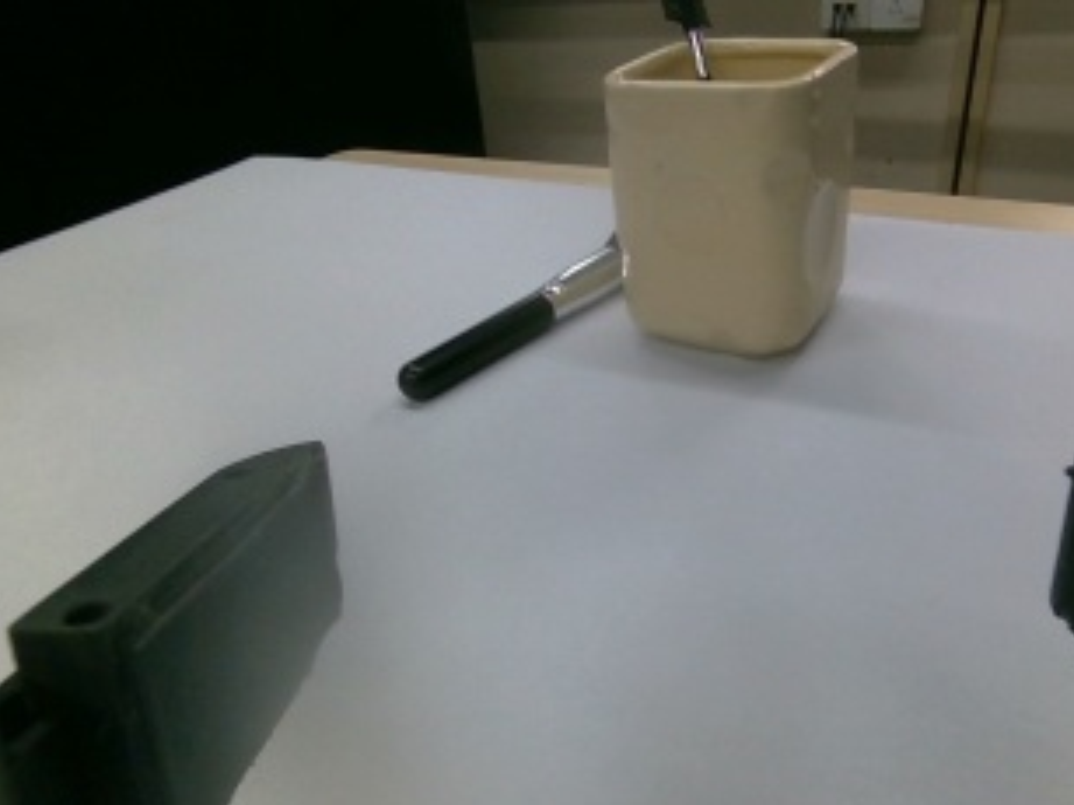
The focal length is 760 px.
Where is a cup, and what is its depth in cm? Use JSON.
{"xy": [736, 190], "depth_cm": 27.1}
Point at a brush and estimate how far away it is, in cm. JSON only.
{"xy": [512, 327], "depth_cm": 33.7}
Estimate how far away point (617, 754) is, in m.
0.18
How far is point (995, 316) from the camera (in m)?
0.33
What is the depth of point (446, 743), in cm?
18.6
